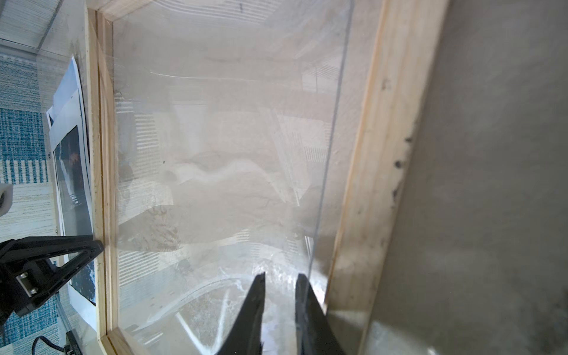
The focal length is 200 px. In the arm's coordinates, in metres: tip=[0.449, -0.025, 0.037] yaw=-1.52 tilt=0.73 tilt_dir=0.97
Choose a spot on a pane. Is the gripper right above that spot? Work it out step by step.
Pane: at (225, 74)
Spot straight below the gripper: (298, 271)
Gap right in the picture: about -0.052 m
Gap up in the picture: about 0.109 m
Picture right, in the arm's axes = (cos(yaw), sin(yaw)) = (cos(-1.52), sin(-1.52)) = (0.051, -0.999)
Picture up, in the arm's axes = (-sin(yaw), cos(yaw)) = (0.999, 0.051)
Move = gap right * picture right + gap up * picture up = -0.052 * (0.051, -0.999) + 0.109 * (0.999, 0.051) = (0.106, 0.058) m
New position = tip + move = (0.449, -0.025) + (0.106, 0.058) = (0.555, 0.033) m
Distance to move = sqrt(0.106^2 + 0.058^2) = 0.121 m
Lined up (within 0.02 m)? 0.121 >= 0.02, so no
